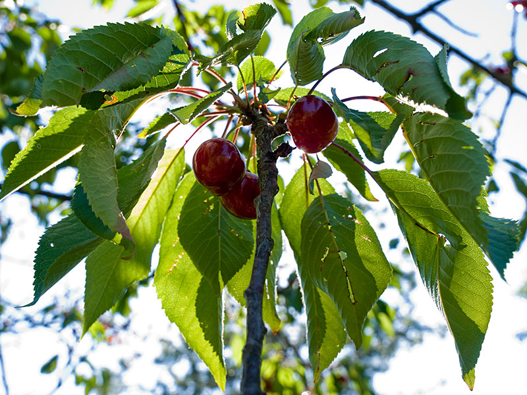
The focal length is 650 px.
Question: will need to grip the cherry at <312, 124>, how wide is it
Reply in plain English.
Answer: Around 2.1 cm across.

